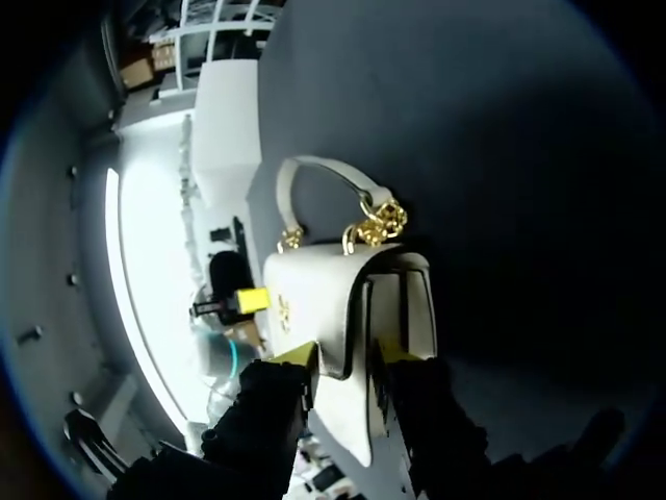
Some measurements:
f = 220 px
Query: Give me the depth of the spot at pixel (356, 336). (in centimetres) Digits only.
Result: 9.1
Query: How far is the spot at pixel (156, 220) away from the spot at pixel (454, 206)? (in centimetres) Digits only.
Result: 237.4
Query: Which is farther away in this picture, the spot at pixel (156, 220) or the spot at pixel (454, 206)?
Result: spot at pixel (156, 220)
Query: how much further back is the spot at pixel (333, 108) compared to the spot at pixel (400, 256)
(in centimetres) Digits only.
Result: 5.0
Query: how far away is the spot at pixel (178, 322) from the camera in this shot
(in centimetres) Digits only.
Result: 170.8
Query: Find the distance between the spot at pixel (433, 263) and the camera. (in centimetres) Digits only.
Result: 10.6
